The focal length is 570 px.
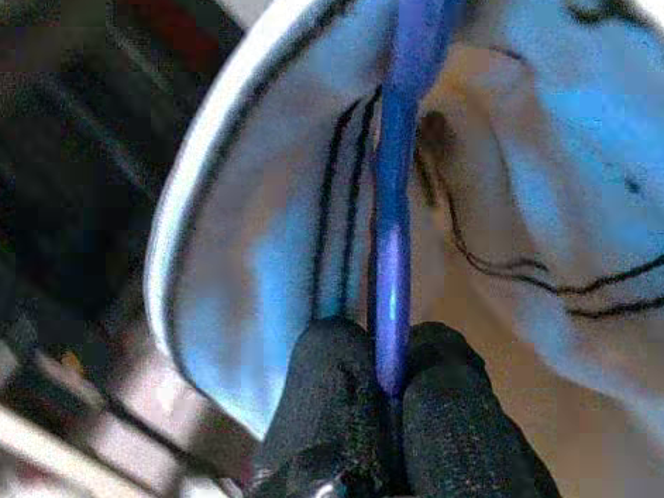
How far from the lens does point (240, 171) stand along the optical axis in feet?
0.28

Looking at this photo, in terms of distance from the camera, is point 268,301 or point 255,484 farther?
point 268,301

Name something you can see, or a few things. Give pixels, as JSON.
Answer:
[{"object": "purple hanger", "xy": [398, 143]}]

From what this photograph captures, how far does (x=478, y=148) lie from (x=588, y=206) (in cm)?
2.2

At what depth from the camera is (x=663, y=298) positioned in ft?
0.31

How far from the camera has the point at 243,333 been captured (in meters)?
0.10

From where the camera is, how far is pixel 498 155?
0.10 m

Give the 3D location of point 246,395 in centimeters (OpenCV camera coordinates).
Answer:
(-1.7, 2.8, 10.9)

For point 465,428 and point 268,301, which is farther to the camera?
point 268,301

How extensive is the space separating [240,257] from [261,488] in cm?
3.8

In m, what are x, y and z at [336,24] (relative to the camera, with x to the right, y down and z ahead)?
(0.001, -0.026, 0.067)

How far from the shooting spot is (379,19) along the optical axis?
0.07 metres

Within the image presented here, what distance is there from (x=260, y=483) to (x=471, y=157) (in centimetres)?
7.1

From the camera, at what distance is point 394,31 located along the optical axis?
0.225 ft

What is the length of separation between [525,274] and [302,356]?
0.06 meters

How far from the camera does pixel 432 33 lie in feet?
0.21

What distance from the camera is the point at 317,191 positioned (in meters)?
0.09
